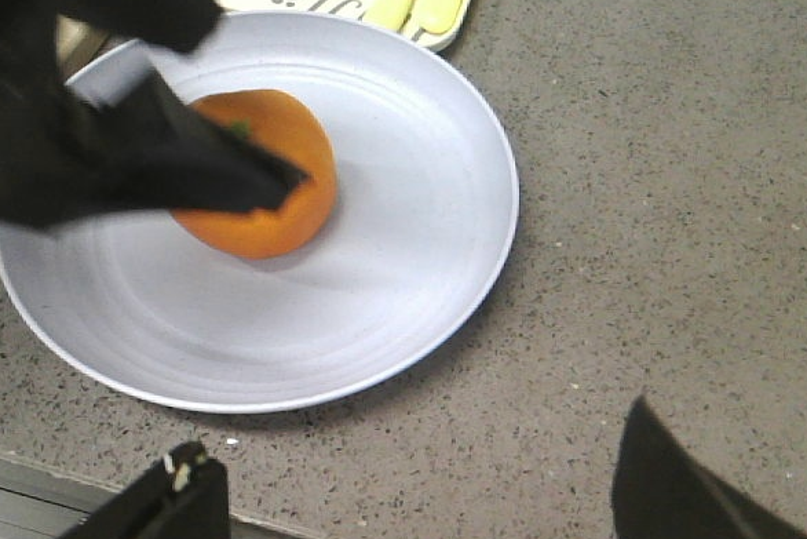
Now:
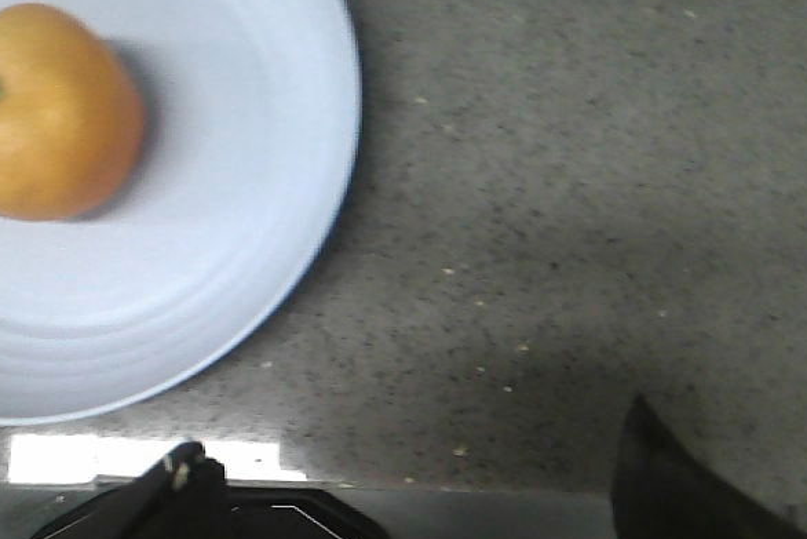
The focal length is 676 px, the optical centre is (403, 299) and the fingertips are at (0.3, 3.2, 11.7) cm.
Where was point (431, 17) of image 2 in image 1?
[573, 189]
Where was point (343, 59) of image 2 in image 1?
[506, 189]
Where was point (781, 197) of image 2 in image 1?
out of view
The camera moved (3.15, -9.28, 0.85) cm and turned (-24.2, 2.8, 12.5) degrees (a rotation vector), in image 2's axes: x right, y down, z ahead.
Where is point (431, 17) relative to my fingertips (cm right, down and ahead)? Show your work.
Same point in image 1: (573, 189)
Lens distortion: small
With the camera's turn undone = (573, 189) rotated by (24.2, -2.8, -12.5) degrees = (499, -182)
Shift in y = -182 - 17 = -199 px
Pixels from centre = -182 - 299 = -481 px
Depth = (focal length * move down - pixels from centre * move ahead) / shift = (676 * (-9.28) - (-481) * 0.85) / (-199) = (-6273.28 - (-408.85)) / (-199) = -5864.43 / (-199) = 29.5 cm
Right of the camera = (x - centre x) * depth / focal length = (431 - 403) * 29.5 / 676 = 1.2 cm
Down from the camera = (y - centre y) * depth / focal length = (17 - 299) * 29.5 / 676 = -12.3 cm
From the fingertips = (right, down, depth) - fingertips = (1.2, -12.3, 29.5) - (0.3, 3.2, 11.7) = (0.9, -15.5, 17.8) cm
Would closing now pinch that exact spot? no
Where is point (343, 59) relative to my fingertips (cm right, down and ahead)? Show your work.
Same point in image 1: (506, 189)
Lens distortion: small
With the camera's turn undone = (506, 189) rotated by (24.2, -2.8, -12.5) degrees = (422, -165)
Shift in y = -165 - 59 = -224 px
Pixels from centre = -165 - 299 = -464 px
Depth = (focal length * move down - pixels from centre * move ahead) / shift = (676 * (-9.28) - (-464) * 0.85) / (-224) = (-6273.28 - (-394.4)) / (-224) = -5878.88 / (-224) = 26.2 cm
Right of the camera = (x - centre x) * depth / focal length = (343 - 403) * 26.2 / 676 = -2.3 cm
Down from the camera = (y - centre y) * depth / focal length = (59 - 299) * 26.2 / 676 = -9.3 cm
From the fingertips = (right, down, depth) - fingertips = (-2.3, -9.3, 26.2) - (0.3, 3.2, 11.7) = (-2.6, -12.5, 14.5) cm
Would closing now pinch that exact spot? no
